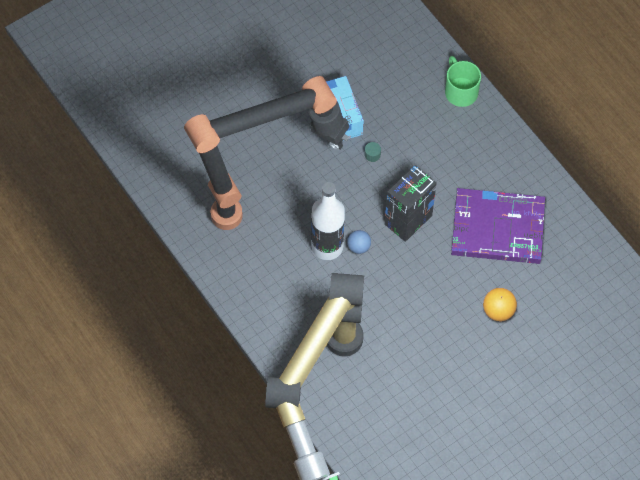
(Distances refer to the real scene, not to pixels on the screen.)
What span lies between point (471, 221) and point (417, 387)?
17.24 inches

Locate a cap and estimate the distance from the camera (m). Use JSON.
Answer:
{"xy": [372, 151], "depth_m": 4.681}

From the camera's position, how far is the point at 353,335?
443.3 centimetres

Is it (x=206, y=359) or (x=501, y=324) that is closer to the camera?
(x=501, y=324)

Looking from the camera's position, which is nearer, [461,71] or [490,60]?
[461,71]

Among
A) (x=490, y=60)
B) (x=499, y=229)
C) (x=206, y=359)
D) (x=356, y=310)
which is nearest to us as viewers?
(x=356, y=310)

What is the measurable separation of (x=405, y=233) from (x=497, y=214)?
0.231 meters

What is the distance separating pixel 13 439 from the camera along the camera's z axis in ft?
16.689

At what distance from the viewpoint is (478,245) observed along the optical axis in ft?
15.009

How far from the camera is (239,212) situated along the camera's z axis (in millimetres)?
4600

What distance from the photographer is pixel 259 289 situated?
4551 mm

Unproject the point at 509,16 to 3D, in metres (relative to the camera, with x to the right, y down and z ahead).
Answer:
(0.558, -0.658, 5.670)

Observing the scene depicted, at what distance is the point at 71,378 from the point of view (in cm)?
516.3

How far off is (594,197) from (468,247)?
3.105 feet

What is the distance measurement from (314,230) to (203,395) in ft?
2.790

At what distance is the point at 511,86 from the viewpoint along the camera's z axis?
5566mm

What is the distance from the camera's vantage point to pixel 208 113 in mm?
4758

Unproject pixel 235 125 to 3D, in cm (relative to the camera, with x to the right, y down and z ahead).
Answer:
(-18.6, -25.2, 423.7)

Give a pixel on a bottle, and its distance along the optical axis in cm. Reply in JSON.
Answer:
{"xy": [328, 224], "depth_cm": 441.6}
